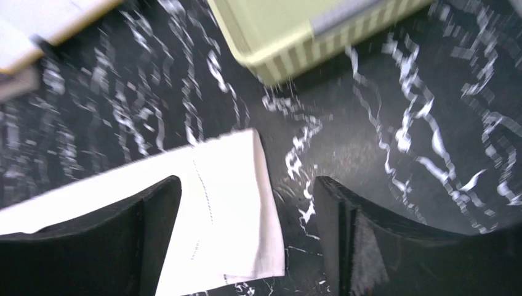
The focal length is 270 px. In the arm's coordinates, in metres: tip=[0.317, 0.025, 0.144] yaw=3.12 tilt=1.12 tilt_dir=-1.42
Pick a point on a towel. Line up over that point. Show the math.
Towel: pixel (225, 251)
Spot straight below the gripper: (293, 192)
Gap right in the image ≈ -0.074 m
Gap up in the image ≈ -0.060 m
Image right, in the arm's axes = (cos(yaw), sin(yaw)) = (cos(3.12), sin(3.12)) = (-1.000, 0.022)
Image up, in the arm's axes = (-sin(yaw), cos(yaw)) = (-0.022, -1.000)
Move = gap right · image right + gap up · image up = -0.074 · (-1.000, 0.022) + (-0.060) · (-0.022, -1.000) = (0.075, 0.058) m
Goal = tip + move = (0.317, 0.025) + (0.075, 0.058) = (0.392, 0.083) m
Length of the move = √(0.075² + 0.058²) = 0.095 m
Lined up before moving (within 0.02 m)? 0.095 ≥ 0.02, so no
